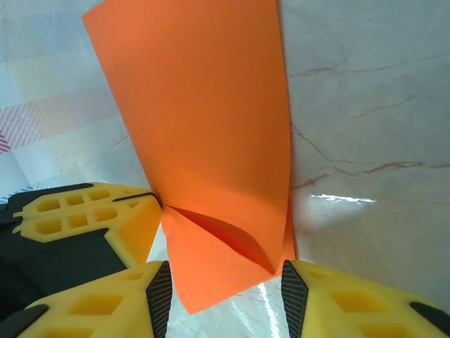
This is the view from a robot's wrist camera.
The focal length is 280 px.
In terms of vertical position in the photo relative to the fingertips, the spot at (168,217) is further up.
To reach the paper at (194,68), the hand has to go left.
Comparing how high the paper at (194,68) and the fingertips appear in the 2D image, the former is higher.
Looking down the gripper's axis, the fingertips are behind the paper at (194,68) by 3 cm.
